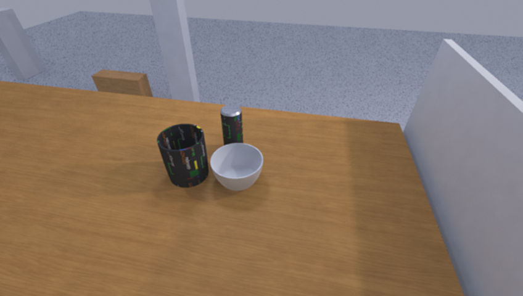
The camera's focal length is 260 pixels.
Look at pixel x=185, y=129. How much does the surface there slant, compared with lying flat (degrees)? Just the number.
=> 90
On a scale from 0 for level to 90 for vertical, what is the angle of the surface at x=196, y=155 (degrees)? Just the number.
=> 90
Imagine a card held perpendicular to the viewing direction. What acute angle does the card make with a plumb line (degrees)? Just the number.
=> 40
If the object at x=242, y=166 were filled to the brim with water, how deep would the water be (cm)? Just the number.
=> 5.8
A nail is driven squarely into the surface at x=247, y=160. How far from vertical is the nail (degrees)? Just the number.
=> 68
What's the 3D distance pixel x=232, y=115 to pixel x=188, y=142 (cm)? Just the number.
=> 13.3
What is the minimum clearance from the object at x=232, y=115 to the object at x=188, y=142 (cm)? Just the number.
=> 6.1
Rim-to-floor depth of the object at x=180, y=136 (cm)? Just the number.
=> 11.4
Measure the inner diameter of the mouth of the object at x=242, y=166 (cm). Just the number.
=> 11.8
